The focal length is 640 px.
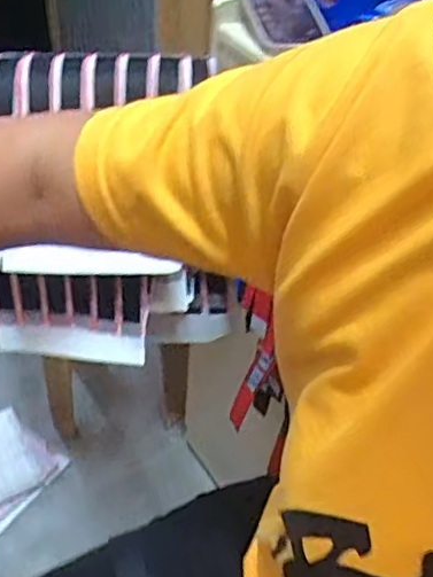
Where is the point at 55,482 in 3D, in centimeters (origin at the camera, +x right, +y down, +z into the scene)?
(-30.3, 36.6, 117.3)

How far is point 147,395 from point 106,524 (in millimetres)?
261

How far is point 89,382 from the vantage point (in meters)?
1.21

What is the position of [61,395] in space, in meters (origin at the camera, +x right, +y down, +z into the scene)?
(-0.294, 0.203, 1.193)

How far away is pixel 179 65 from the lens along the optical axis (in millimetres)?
733

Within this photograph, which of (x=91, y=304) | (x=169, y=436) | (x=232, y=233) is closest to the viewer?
(x=232, y=233)

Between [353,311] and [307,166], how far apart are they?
0.06 meters

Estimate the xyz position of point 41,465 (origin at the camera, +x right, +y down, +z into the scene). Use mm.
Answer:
(-331, 335, 1178)

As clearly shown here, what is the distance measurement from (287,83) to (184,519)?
433 millimetres

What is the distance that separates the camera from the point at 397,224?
0.836 feet

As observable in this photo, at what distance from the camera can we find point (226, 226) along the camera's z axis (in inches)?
13.07

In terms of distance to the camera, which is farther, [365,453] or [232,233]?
[232,233]

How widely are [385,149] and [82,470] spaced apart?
1.08 m

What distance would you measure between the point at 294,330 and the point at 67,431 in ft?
3.24

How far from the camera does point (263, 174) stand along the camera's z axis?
0.988 feet

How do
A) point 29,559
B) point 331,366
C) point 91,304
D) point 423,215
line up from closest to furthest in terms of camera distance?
point 423,215
point 331,366
point 91,304
point 29,559

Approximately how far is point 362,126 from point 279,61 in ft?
0.23

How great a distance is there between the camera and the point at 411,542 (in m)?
0.26

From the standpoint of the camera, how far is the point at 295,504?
11.47 inches

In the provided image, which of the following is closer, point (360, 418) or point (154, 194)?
point (360, 418)

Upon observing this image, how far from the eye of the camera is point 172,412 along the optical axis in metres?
1.27

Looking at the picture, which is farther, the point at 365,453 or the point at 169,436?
the point at 169,436

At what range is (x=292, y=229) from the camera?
288mm
